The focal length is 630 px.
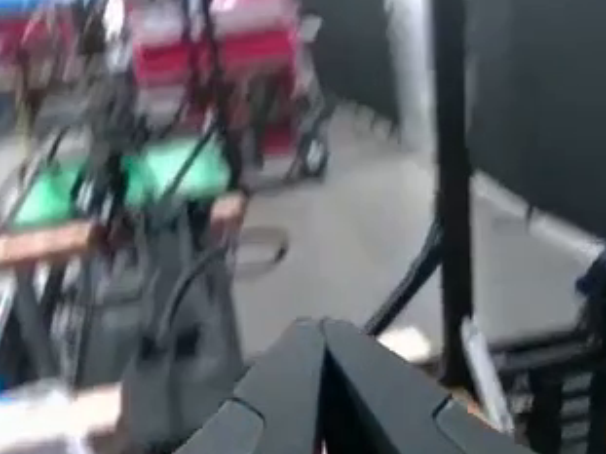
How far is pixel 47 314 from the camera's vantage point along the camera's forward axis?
199.6 centimetres

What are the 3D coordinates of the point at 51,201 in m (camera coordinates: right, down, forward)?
(-0.871, -0.088, 2.139)

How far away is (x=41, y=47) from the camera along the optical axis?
16.326 feet

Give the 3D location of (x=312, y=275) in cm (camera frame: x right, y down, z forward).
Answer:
(4.6, 26.4, 342.4)

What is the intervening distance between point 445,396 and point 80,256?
182.7cm

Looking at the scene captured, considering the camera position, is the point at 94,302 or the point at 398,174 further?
the point at 398,174

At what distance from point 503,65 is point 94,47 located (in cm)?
320.4

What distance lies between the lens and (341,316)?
2987mm

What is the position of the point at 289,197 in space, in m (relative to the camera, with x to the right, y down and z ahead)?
(-0.109, -0.213, 4.664)

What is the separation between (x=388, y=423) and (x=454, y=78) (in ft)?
2.41

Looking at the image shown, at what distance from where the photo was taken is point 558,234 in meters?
3.44

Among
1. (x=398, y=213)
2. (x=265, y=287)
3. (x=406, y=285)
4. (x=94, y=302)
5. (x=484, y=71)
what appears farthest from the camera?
(x=398, y=213)

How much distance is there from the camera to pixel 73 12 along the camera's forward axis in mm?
4953

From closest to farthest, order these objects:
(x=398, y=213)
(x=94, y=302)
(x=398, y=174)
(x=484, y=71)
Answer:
(x=94, y=302) → (x=484, y=71) → (x=398, y=213) → (x=398, y=174)

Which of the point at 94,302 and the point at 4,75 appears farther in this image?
the point at 4,75

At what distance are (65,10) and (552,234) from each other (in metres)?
3.95

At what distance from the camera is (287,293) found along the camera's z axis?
3.25m

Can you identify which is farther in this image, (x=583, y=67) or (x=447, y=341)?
(x=583, y=67)

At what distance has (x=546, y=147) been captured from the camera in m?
3.36

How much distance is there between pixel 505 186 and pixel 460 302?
3.25 metres

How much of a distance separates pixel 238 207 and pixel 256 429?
1.79 m

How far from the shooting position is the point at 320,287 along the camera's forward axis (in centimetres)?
326.6

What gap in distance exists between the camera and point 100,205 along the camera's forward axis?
5.973 ft
